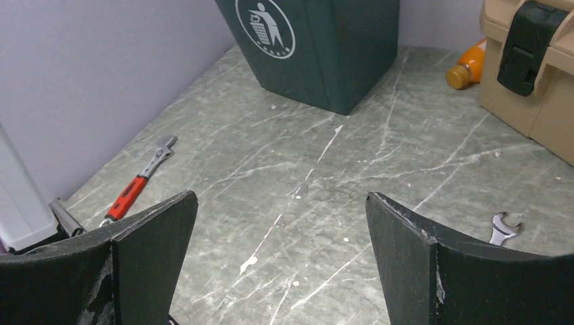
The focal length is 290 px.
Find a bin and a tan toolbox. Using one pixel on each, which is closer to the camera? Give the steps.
Bin: pixel (317, 44), depth ≈ 46.3 cm
Tan toolbox: pixel (526, 82), depth ≈ 36.5 cm
Compare the depths: 36.5 < 46.3
Closer: tan toolbox
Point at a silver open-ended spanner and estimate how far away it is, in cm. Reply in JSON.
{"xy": [505, 231], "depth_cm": 37.0}
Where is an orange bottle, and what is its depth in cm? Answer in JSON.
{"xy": [465, 74], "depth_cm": 52.4}
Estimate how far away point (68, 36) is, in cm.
60.7
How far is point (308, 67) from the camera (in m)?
0.522
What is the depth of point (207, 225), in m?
0.515
